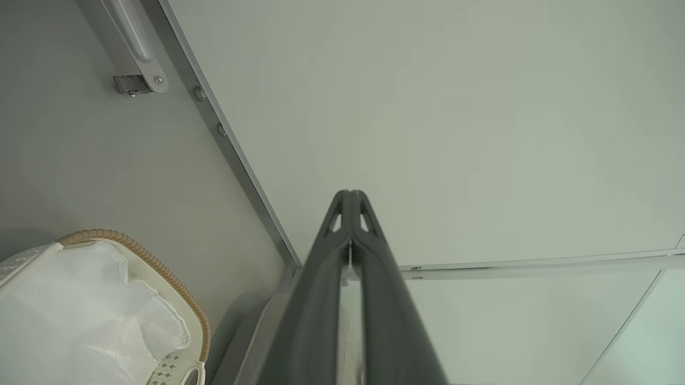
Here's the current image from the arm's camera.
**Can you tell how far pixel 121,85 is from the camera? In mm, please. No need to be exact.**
451mm

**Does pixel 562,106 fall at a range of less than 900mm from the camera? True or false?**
true

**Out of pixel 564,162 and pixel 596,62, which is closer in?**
pixel 596,62

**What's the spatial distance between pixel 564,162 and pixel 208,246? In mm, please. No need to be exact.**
852mm

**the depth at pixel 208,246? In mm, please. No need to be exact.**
637mm

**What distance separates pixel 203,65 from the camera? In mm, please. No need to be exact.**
570mm

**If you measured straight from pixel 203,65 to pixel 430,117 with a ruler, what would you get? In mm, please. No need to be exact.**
513mm

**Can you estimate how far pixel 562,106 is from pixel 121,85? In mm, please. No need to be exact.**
831mm

